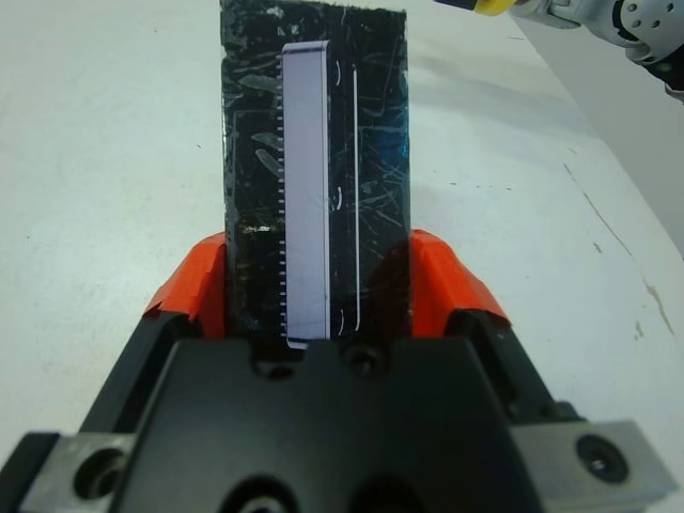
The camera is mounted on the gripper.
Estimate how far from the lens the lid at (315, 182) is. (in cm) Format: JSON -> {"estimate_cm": 10.3}
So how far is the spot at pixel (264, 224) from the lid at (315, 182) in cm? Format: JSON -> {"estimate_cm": 2.1}
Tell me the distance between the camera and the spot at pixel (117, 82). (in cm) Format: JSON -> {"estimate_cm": 19.3}
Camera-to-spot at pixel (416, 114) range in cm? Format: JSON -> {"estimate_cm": 22.9}
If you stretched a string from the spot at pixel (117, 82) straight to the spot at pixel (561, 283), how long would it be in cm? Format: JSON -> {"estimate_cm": 27.1}
